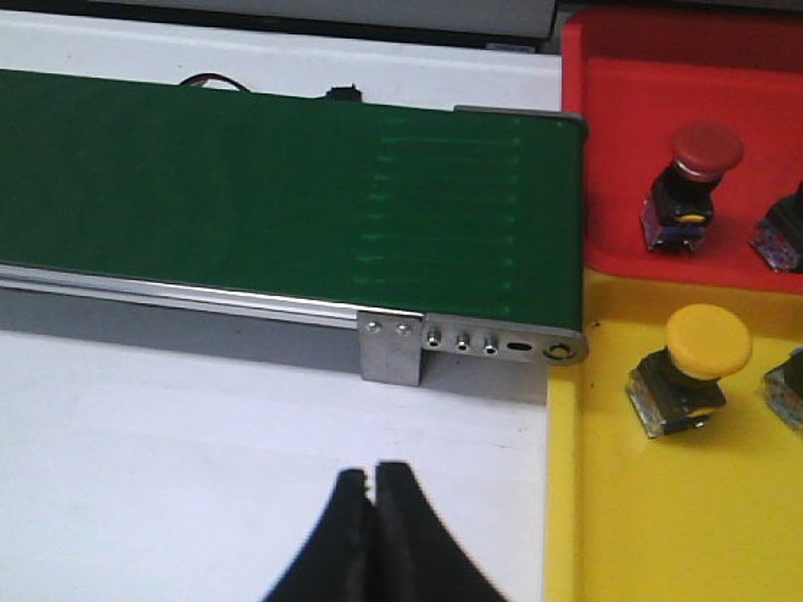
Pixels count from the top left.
With respect to the image's vertical axis, is the yellow button at column 708, row 341 displaced down or up from the red button at column 706, row 147? Answer: down
Along the camera's depth axis, is the yellow tray at column 690, row 566 farther or closer than the red tray at column 648, row 72? Answer: closer
The gripper's maximum opening is 8.7 cm. Is the yellow button at column 708, row 341 too wide to go between the fingers? Return a boolean. Answer: False
Express, in the camera's frame, the shift needed to bring the red button at column 706, row 147 to the location of the yellow tray at column 690, row 566: left/right, up/down, forward/back. I need it in cm. Count right and up and forward as positive. Answer: [-2.9, -21.2, -4.6]
